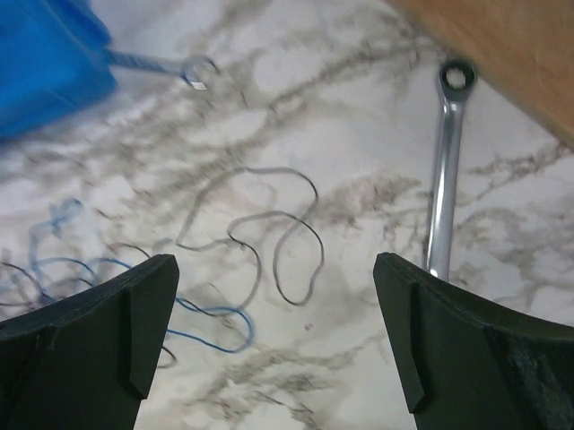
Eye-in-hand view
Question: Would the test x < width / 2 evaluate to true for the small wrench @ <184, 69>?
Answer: Yes.

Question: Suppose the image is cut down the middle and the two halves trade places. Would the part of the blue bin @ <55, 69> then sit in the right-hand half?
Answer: Yes.

